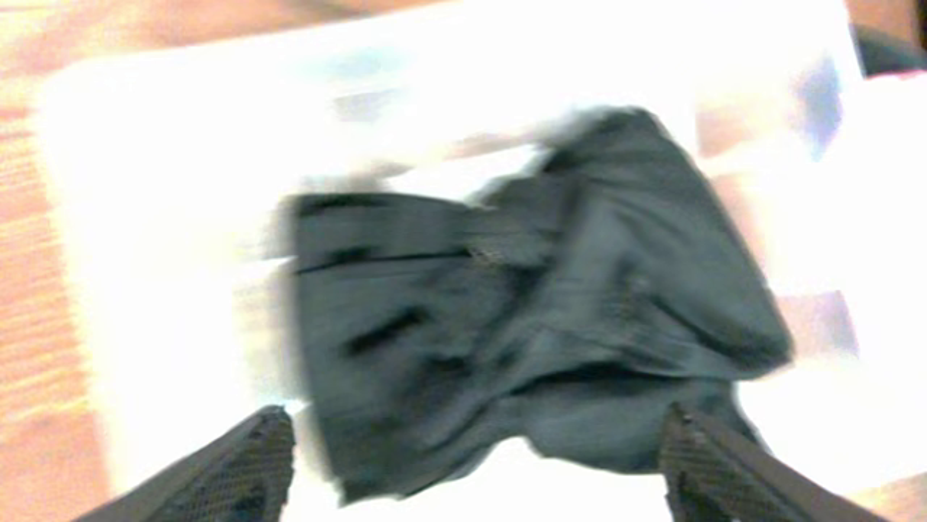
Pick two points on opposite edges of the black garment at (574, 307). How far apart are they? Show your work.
Physical size ~ 29.8 cm
Edges: (308, 380), (750, 260)
Size in the image = sqrt((750 - 308)**2 + (380 - 260)**2) = 458 px
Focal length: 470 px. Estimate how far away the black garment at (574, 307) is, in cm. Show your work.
Distance from the camera = focal length * physical size / size in the image = 470 * 29.8 / 458 = 30.6 cm
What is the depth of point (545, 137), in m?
0.357
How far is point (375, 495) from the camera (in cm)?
29.4
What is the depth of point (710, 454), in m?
0.072
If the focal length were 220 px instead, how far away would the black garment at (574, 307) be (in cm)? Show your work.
Distance from the camera = focal length * physical size / size in the image = 220 * 29.8 / 458 = 14.3 cm
